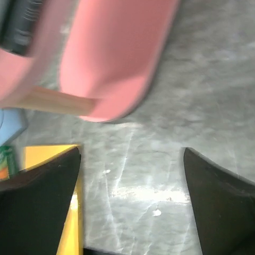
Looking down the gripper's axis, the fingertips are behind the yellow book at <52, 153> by 13.4 cm.
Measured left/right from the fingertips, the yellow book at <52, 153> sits 16.2 cm to the left.
